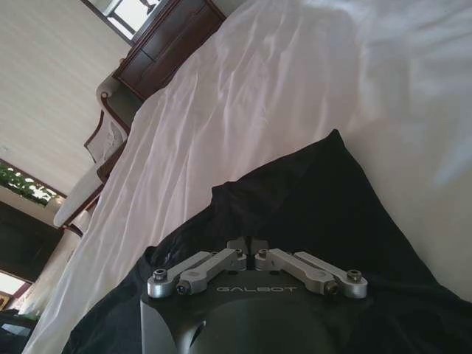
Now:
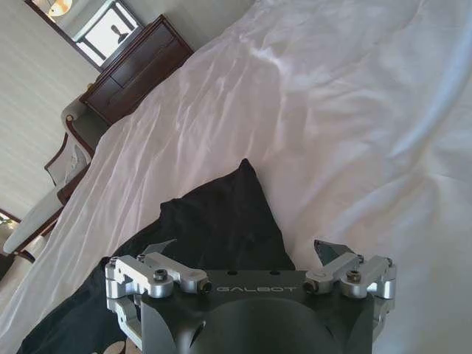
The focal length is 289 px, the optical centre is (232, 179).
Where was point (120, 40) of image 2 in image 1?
[149, 12]
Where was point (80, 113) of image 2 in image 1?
[113, 89]
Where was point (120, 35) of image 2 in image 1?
[149, 7]
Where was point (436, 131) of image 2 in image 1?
out of view
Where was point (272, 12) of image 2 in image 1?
out of view
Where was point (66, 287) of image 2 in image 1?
[111, 276]
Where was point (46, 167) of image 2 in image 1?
[86, 145]
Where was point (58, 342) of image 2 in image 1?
[106, 342]
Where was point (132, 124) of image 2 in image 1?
[167, 97]
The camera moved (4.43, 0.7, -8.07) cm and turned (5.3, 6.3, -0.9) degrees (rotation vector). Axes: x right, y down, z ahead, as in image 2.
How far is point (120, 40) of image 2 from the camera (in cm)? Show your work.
In image 1: (149, 12)
Lens distortion: small
Without the rotation = (149, 12) rotated by (-5.3, -6.3, 0.9) degrees = (121, 39)
Parallax in x = 121 - 120 = 1 px, too small to triangulate
Estimated depth ≈ 290.3 cm
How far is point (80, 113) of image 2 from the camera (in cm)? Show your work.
In image 1: (113, 89)
Lens distortion: small
Without the rotation = (113, 89) rotated by (-5.3, -6.3, 0.9) degrees = (79, 112)
Parallax in x = 79 - 80 = -1 px, too small to triangulate
Estimated depth ≈ 266.3 cm
